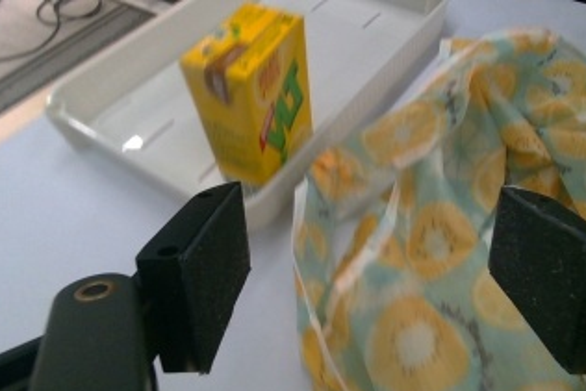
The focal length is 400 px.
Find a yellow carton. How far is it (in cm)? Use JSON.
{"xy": [245, 65], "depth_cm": 20.0}
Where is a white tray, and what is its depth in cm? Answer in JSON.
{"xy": [121, 110], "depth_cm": 34.5}
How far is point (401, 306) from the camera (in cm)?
18.0
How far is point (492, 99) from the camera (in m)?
0.250
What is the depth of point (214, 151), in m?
0.256
